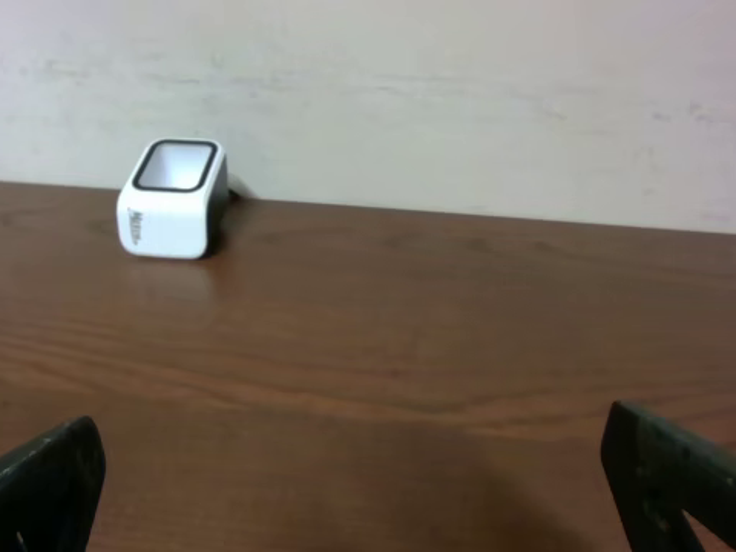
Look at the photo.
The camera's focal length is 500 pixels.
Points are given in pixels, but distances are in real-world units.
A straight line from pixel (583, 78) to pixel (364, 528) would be 0.483 metres long.
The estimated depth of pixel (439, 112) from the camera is 0.550 metres.
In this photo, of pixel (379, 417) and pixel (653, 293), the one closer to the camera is pixel (379, 417).
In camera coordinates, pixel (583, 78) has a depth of 0.523 metres.
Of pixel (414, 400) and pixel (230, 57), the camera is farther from pixel (230, 57).
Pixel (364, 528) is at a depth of 0.255 metres.
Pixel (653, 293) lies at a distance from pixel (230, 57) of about 0.491 metres.
